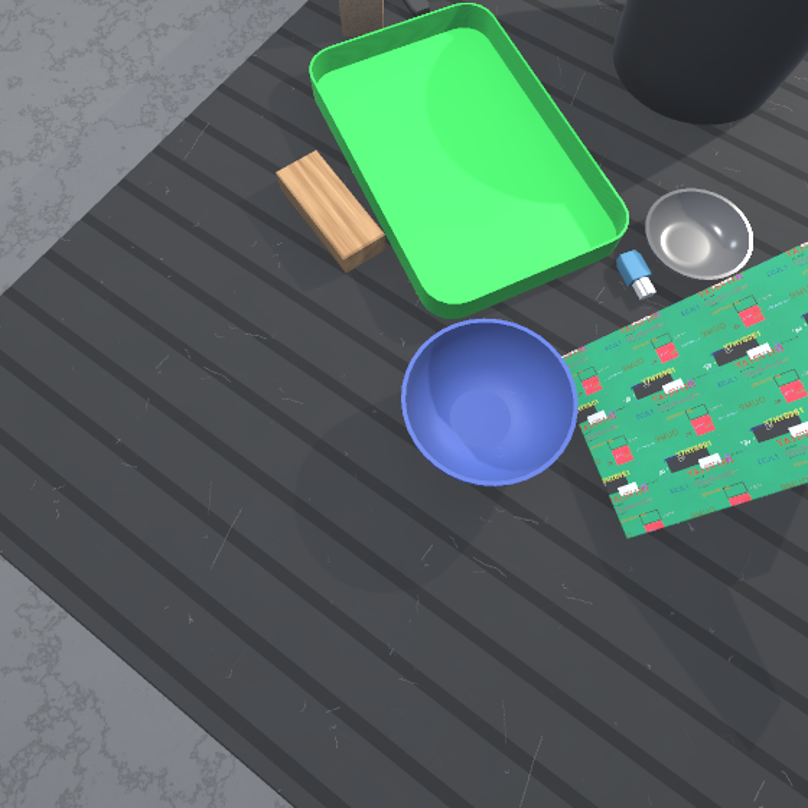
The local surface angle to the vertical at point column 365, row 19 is 0 degrees.
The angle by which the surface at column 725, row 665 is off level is 0 degrees.
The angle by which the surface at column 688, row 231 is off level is 0 degrees.
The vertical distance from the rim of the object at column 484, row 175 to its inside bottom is 0.9 in.
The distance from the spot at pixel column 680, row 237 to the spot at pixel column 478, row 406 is 9.3 in.
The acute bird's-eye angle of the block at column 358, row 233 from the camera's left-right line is 55 degrees.
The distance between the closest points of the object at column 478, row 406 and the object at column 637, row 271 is 4.6 in.
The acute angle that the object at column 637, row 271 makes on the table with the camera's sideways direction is 70 degrees.
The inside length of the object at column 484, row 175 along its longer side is 11.3 in.
